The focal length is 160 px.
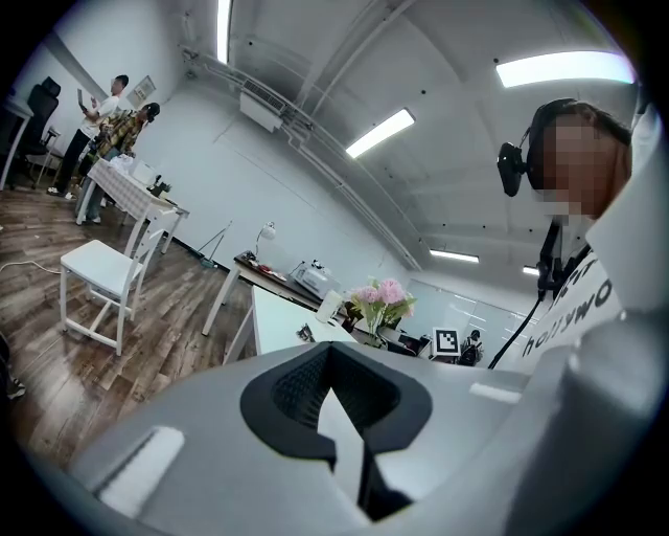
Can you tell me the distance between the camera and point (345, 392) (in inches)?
3.51

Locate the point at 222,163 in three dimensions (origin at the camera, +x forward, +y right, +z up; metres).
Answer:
(2.317, -2.096, 1.957)

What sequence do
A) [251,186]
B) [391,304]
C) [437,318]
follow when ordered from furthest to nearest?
[437,318] > [251,186] > [391,304]

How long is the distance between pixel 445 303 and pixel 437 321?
596 millimetres

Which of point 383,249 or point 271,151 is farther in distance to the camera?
point 383,249

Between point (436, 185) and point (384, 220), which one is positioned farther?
point (384, 220)

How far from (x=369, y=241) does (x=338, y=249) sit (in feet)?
3.253

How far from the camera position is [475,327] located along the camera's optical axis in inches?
121.67

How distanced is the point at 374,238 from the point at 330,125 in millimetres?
2917

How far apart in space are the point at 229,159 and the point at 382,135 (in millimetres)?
2739

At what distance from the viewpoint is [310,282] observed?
157.3cm

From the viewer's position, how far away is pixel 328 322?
35.78 inches

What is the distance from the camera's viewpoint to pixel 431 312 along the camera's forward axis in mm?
4087

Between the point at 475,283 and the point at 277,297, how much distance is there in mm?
5067

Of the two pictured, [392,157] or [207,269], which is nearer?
[207,269]

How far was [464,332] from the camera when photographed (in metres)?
3.219

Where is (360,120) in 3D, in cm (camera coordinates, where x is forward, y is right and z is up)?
(215.2, 47.8, 254.7)

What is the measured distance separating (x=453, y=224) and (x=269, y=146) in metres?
4.623

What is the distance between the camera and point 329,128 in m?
2.590

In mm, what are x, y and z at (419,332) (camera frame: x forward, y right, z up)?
(4021, 2502, -1888)

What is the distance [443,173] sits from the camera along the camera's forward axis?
2.349m

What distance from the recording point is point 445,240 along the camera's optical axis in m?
3.901

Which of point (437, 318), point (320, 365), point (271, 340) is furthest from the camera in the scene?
point (437, 318)
